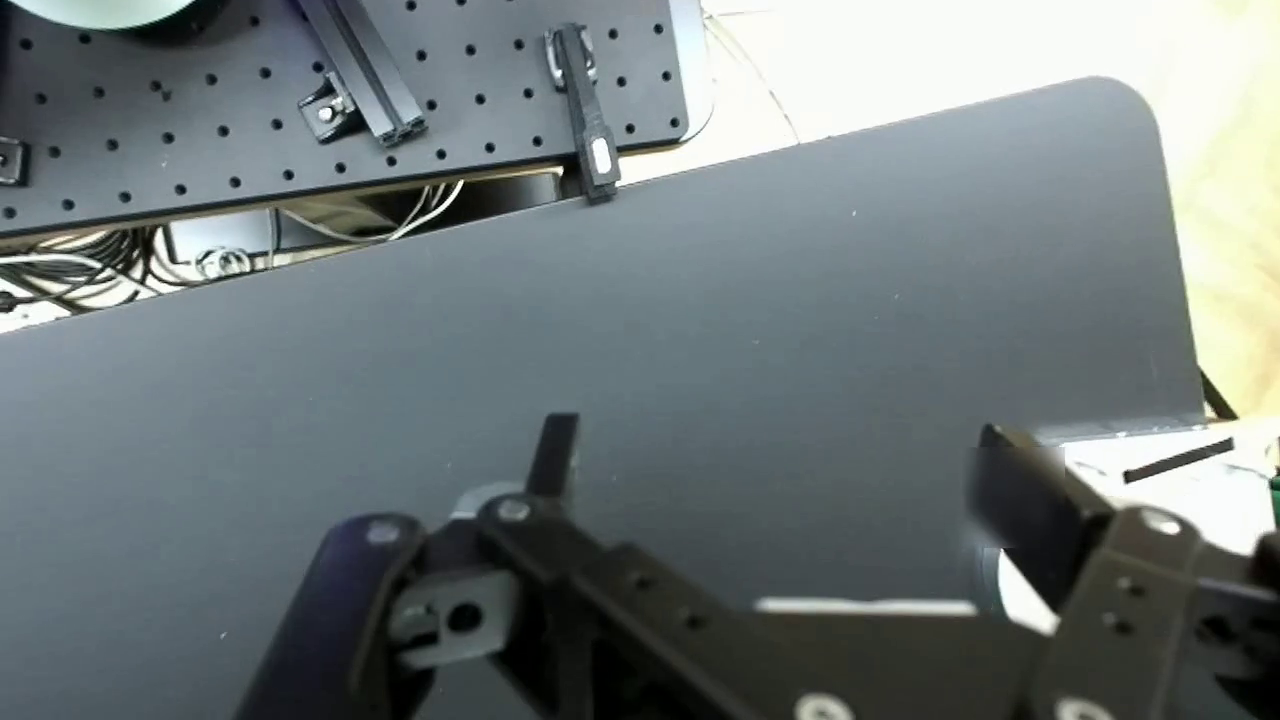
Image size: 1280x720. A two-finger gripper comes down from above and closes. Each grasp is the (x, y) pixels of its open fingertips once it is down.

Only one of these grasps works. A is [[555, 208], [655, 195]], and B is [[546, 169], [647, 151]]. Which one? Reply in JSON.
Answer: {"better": "B", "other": "slips"}

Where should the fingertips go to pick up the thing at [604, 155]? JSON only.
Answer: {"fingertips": [[562, 148], [618, 127]]}

